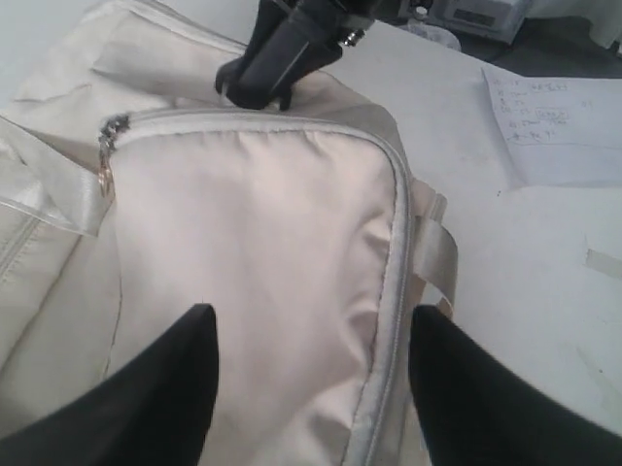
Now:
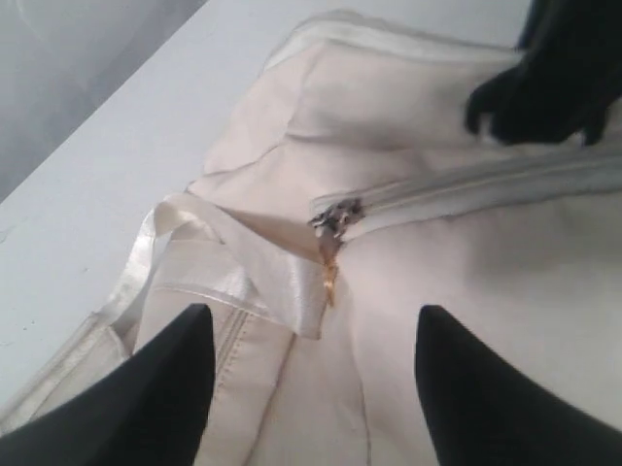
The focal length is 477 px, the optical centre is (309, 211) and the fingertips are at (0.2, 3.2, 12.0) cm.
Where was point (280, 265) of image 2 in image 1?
[73, 176]
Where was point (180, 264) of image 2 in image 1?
out of view
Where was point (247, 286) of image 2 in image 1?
[42, 199]
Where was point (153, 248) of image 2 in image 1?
out of view
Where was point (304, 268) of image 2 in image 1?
[93, 178]
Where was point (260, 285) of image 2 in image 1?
[55, 194]
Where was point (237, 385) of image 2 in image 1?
[25, 272]
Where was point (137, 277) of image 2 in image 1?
out of view
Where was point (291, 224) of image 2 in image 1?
[88, 147]
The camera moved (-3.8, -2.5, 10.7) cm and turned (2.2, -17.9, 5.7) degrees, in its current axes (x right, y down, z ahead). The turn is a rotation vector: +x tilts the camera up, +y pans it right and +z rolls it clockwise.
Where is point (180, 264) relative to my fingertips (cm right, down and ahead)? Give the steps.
Match in image 1: out of view, so can't triangulate
Estimated depth ≈ 29.9 cm
Right of the camera = (x - centre x) * depth / focal length = (180 - 309) * 29.9 / 477 = -8.1 cm
Down from the camera = (y - centre y) * depth / focal length = (264 - 211) * 29.9 / 477 = 3.3 cm
Offset = (right, down, depth) - fingertips = (-8.1, 3.3, 29.9) - (0.2, 3.2, 12.0) = (-8.3, 0.1, 17.9) cm
Is that point where the fingertips would close? no
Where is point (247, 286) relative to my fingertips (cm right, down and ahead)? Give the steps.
Match in image 1: (42, 199)
Lens distortion: small
Without the rotation = (42, 199) rotated by (-2.2, 17.9, -5.7) degrees = (214, 234)
Parallax in y = 234 - 286 = -52 px
Pixels from centre = 234 - 211 = 23 px
Depth = (focal length * move down - pixels from centre * move ahead) / parallax = (477 * (-2.5) - 23 * 10.7) / (-52) = (-1192.5 - 246.1) / (-52) = -1438.6 / (-52) = 27.7 cm
Right of the camera = (x - centre x) * depth / focal length = (247 - 309) * 27.7 / 477 = -3.6 cm
Down from the camera = (y - centre y) * depth / focal length = (286 - 211) * 27.7 / 477 = 4.4 cm
Offset = (right, down, depth) - fingertips = (-3.6, 4.4, 27.7) - (0.2, 3.2, 12.0) = (-3.8, 1.2, 15.7) cm
Is that point where the fingertips would close? no
